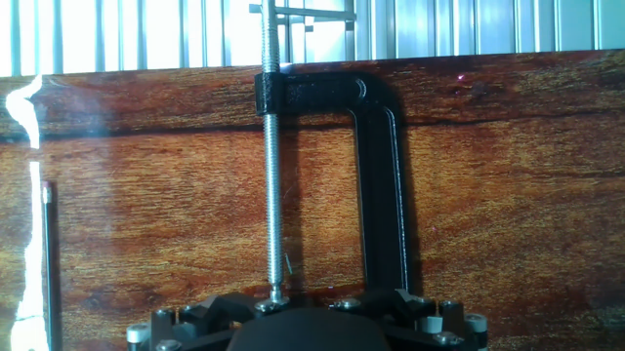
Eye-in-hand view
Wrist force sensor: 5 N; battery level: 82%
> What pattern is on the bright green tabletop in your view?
The surface isn't green; it's brown with wood grain.
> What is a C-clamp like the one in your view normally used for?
Holding workpieces firmly together or in place
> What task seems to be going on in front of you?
Possibly handling or clamping with a C-clamp
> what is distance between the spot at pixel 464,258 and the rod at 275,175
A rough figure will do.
199 millimeters.
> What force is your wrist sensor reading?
5 N
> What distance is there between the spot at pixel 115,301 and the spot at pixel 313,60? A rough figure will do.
299 millimeters.
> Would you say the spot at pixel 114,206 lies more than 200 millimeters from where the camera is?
Yep.
